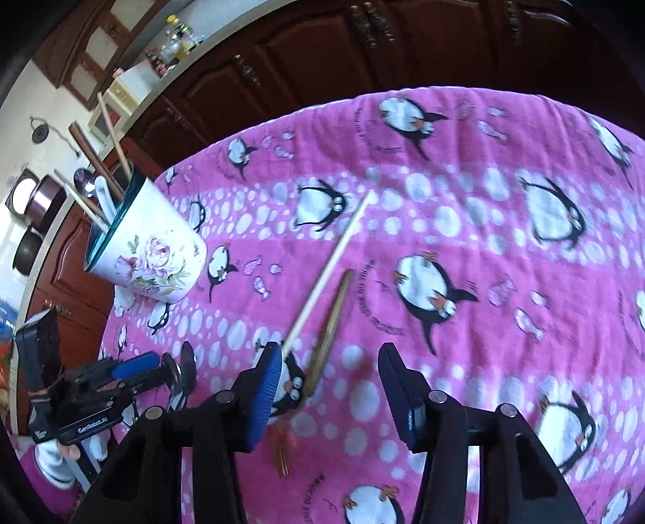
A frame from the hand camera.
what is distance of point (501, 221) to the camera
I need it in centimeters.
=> 13.1 centimeters.
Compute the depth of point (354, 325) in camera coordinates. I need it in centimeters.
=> 15.0 centimeters.
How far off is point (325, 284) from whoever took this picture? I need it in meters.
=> 0.171 meters.
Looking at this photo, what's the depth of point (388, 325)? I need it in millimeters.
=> 141 millimeters.
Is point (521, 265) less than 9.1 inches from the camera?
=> Yep.
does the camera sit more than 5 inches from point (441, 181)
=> Yep.
